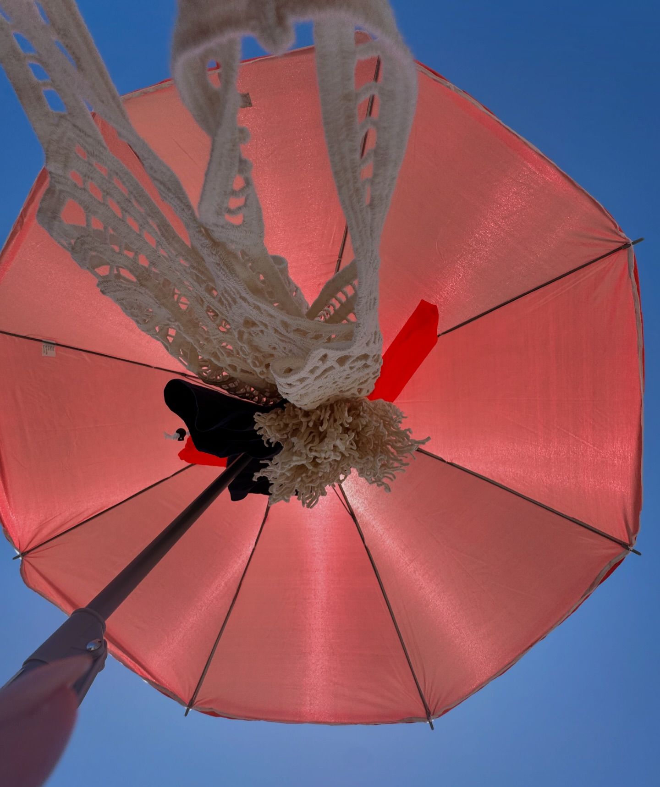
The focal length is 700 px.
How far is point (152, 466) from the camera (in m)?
1.981
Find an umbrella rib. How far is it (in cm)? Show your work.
Pixel: (389, 608)
Edges: (340, 483), (432, 729)
Span in pixels = √((432 - 340)² + (729 - 483)²) = 263 px
Actual span ≈ 73.3 cm
Distance from the camera = focal length · actual span / span in pixels = 700 · 73.3 / 263 = 195.1 cm
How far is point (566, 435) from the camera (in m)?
1.809
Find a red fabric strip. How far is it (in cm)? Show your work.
Pixel: (391, 369)
Edges: (190, 464), (436, 333)
Span in pixels = √((436 - 190)² + (464 - 333)²) = 279 px
Actual span ≈ 62.7 cm
Distance from the camera = focal length · actual span / span in pixels = 700 · 62.7 / 279 = 157.3 cm
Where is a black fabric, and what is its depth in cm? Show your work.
Pixel: (223, 430)
Edges: (178, 379), (269, 492)
Span in pixels = √((269 - 178)² + (492 - 379)²) = 145 px
Actual span ≈ 30.0 cm
Distance from the camera = focal length · actual span / span in pixels = 700 · 30.0 / 145 = 144.8 cm
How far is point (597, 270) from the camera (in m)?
1.697
